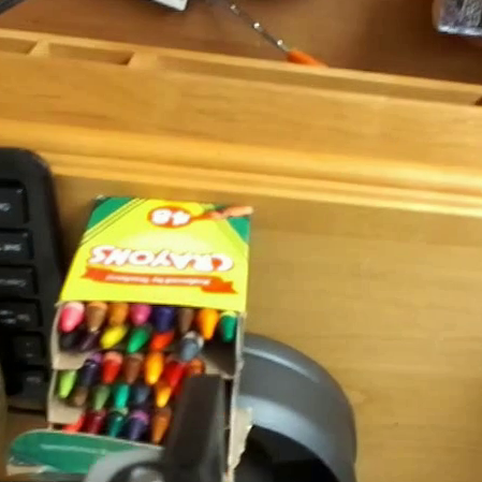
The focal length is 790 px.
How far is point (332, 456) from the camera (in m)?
0.39
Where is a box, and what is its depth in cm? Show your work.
Location: (160, 262)
Opposite edges: (53, 333), (241, 346)
Size in pixels = sqrt((241 - 53)^2 + (346 - 333)^2) = 188 px
Physical size ≈ 7.3 cm
Distance = focal length * physical size / size in pixels = 790 * 7.3 / 188 = 30.7 cm
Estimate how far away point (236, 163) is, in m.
0.37
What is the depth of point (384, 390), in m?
0.45
